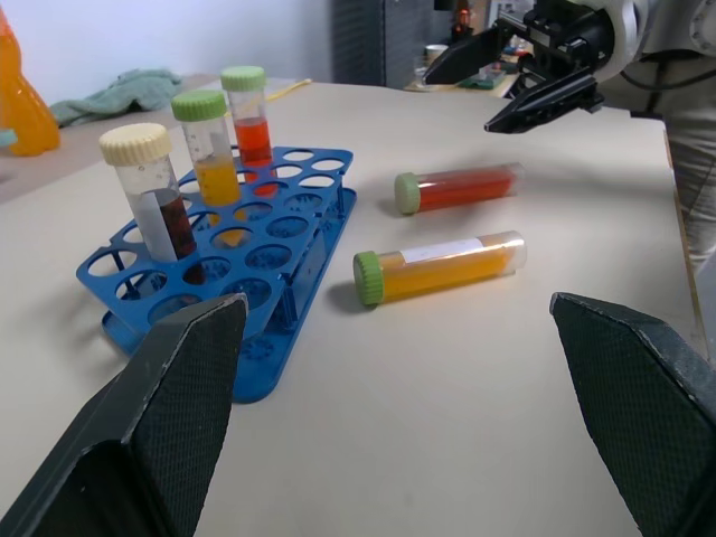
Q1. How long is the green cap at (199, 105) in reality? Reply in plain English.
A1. The estimate for the length of the green cap at (199, 105) is 3.1 centimeters.

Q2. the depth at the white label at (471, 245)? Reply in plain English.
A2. In camera coordinates, the white label at (471, 245) has a depth of 28.9 centimeters.

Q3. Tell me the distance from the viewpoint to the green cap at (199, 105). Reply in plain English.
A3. The z-distance from the camera to the green cap at (199, 105) is 27.2 centimeters.

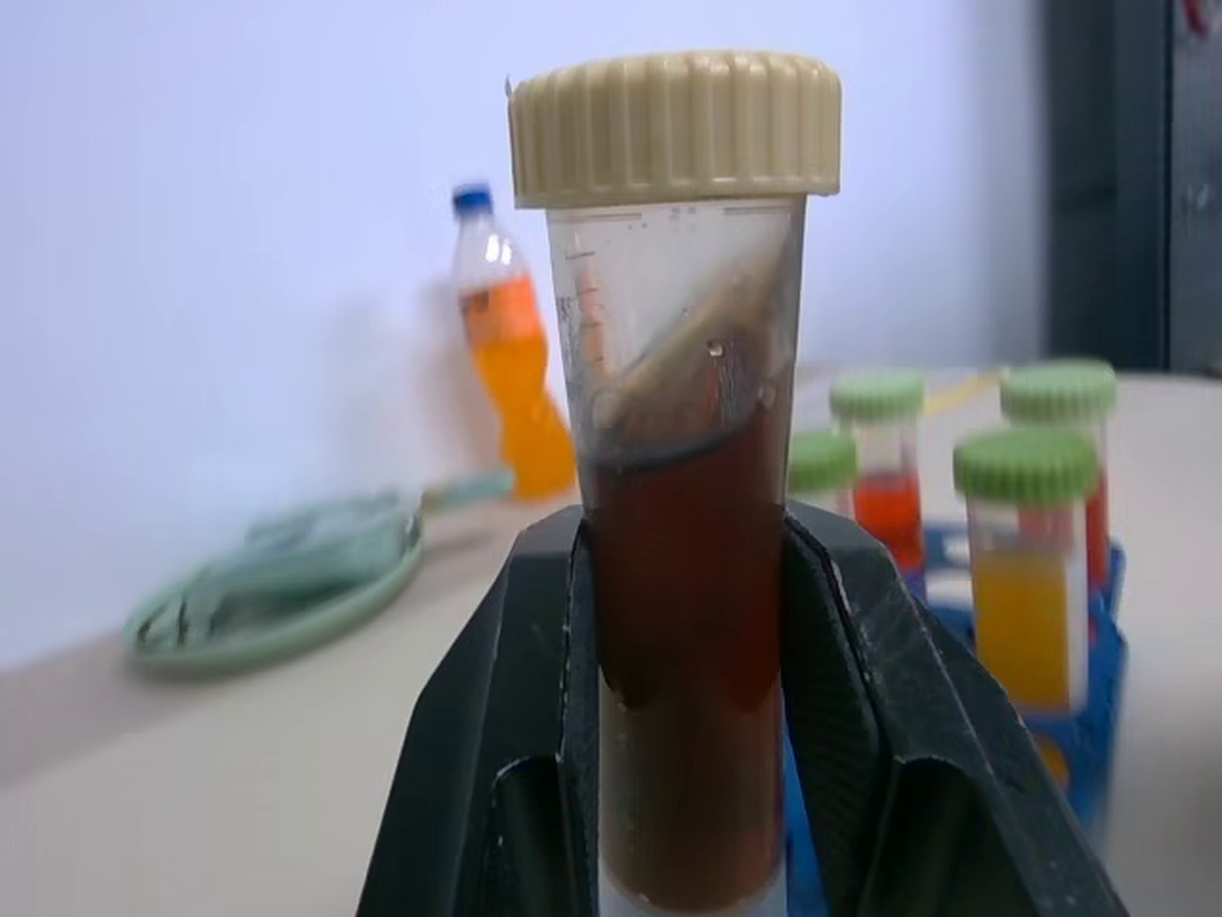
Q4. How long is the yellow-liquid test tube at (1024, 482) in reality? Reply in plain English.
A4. The estimate for the length of the yellow-liquid test tube at (1024, 482) is 7.9 centimeters.

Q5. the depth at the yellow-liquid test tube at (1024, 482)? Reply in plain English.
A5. In camera coordinates, the yellow-liquid test tube at (1024, 482) has a depth of 18.9 centimeters.

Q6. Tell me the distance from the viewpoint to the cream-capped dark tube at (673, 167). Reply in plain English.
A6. The z-distance from the camera to the cream-capped dark tube at (673, 167) is 6.5 centimeters.

